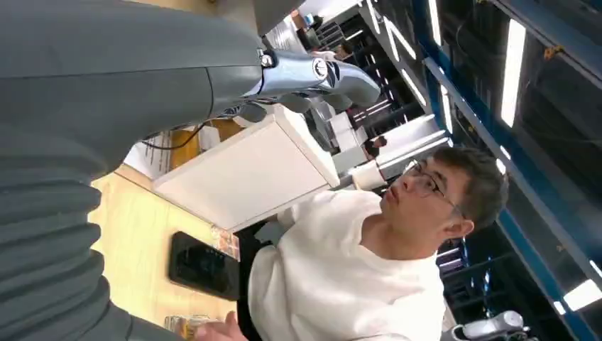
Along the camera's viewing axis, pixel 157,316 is 37 cm out.
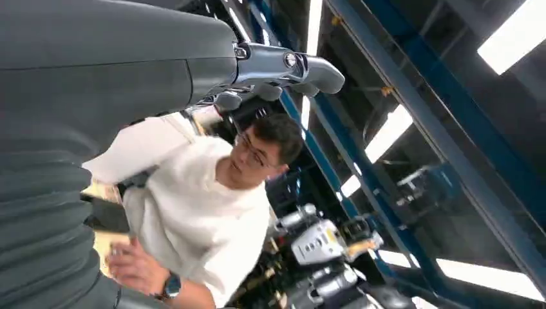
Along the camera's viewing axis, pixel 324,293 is 170 cm out.
